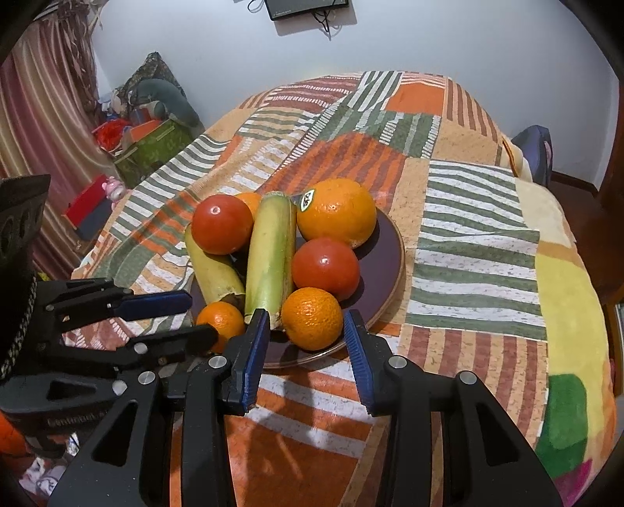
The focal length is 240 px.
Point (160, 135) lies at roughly 46.6 in from the camera.
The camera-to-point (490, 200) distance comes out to 8.1 in.
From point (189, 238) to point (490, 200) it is 12.7 in.
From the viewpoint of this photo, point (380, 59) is 33.5 in away.
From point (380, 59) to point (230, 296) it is 51.2 in.
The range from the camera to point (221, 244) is 6.8 in.
